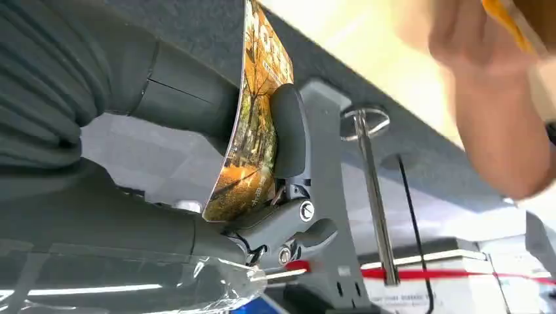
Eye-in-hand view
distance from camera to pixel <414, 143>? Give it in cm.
Estimated at 196.9 cm.
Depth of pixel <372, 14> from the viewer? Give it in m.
About 0.255 m.
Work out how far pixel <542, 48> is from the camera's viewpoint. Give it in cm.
Around 12.8 cm.
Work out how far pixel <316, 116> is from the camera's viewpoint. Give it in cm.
Somewhere near 135.7 cm.
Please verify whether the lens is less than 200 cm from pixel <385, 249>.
yes
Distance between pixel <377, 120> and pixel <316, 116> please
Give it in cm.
54.3 cm or so.
